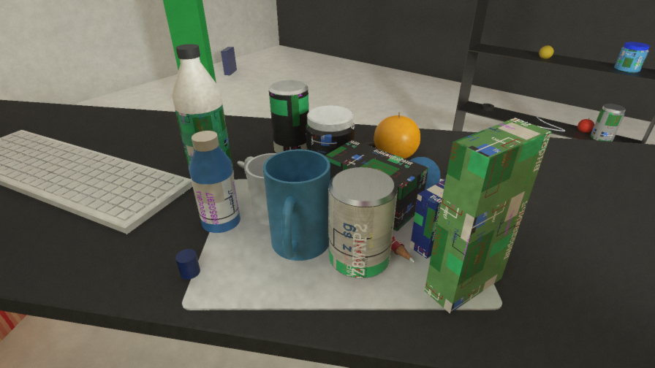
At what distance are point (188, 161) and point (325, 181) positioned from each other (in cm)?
27.4

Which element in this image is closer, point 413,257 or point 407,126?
point 413,257

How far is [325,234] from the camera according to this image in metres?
0.474

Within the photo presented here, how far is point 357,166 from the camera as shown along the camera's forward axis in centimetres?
52.3

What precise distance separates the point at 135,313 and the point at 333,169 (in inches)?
11.71

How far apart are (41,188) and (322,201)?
44.8cm

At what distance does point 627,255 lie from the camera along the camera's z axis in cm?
47.9

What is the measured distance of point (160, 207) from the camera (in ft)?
1.838

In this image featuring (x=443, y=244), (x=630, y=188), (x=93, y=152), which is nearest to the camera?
(x=443, y=244)

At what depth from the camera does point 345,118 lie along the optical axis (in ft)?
1.911

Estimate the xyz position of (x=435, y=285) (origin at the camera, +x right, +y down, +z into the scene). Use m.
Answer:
(0.114, 0.108, 0.411)

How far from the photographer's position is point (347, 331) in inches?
15.42

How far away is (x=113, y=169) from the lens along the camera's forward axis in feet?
2.065

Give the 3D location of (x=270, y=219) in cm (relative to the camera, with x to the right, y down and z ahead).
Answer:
(-6.7, 4.2, 46.0)

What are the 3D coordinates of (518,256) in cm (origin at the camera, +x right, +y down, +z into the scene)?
(23.6, 9.0, 48.0)

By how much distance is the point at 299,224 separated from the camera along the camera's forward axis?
1.448 feet

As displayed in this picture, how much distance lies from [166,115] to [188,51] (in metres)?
0.376

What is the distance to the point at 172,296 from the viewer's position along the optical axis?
1.412 ft

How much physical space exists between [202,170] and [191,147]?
12.8cm

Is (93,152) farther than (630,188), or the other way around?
(93,152)

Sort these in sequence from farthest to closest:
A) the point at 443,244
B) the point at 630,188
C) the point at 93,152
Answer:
the point at 93,152
the point at 630,188
the point at 443,244

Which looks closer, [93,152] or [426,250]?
[426,250]

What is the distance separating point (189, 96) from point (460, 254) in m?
0.403
